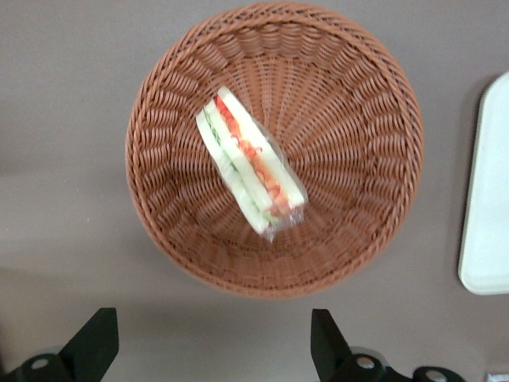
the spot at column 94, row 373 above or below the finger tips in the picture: Below.
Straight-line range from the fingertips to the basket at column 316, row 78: 270 mm.
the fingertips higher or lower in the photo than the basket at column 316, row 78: Lower.
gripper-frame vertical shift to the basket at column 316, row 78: Up: 154 mm.
